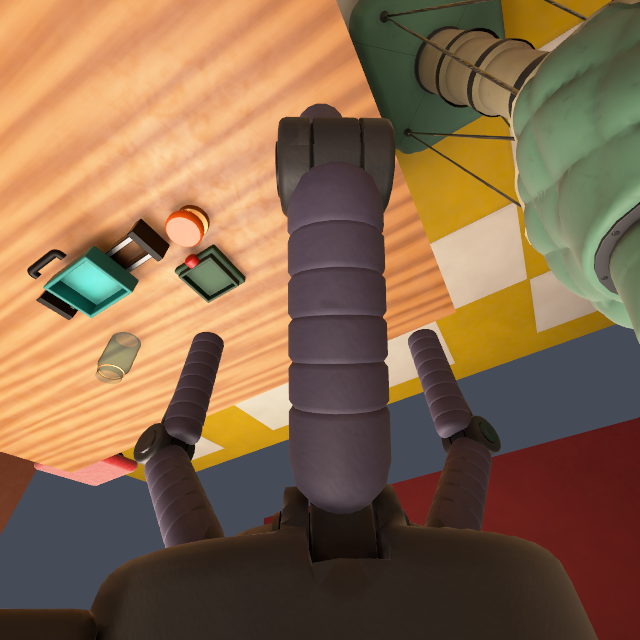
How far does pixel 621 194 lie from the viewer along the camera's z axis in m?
0.279

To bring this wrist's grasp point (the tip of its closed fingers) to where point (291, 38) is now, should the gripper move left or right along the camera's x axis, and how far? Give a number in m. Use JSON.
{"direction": "left", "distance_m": 0.039}

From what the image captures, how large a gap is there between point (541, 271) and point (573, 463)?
9.338ft

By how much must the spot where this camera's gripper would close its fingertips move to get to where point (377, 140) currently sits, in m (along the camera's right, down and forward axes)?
(0.009, -0.011, -0.088)

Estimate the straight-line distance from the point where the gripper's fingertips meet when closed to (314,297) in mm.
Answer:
92

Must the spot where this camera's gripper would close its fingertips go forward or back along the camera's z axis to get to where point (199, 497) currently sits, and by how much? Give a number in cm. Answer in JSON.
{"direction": "back", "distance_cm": 3.8}

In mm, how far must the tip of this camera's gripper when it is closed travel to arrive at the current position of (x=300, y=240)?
89

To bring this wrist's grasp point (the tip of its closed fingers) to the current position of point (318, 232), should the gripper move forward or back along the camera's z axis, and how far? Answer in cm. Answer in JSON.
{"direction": "back", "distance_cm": 9.1}

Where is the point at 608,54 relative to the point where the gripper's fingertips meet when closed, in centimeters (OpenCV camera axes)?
(28.2, -24.6, 17.9)

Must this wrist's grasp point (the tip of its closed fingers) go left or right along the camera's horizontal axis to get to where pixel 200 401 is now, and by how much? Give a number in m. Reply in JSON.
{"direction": "left", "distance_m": 0.045}

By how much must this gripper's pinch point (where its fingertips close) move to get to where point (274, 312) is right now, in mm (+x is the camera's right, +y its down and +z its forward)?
(-113, -6, 667)

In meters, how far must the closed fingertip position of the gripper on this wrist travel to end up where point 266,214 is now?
0.536

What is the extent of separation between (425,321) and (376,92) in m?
0.860

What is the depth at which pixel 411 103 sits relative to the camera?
1.134m

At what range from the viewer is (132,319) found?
0.780 meters

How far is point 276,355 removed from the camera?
91.2 cm

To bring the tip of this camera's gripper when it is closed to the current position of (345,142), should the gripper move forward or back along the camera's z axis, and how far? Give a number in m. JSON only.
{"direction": "back", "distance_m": 0.089}

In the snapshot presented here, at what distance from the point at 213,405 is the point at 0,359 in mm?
569

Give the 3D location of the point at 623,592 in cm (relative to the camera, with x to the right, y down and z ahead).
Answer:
(269.6, 242.1, 282.1)

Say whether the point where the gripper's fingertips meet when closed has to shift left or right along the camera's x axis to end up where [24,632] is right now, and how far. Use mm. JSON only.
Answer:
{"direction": "left", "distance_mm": 29}
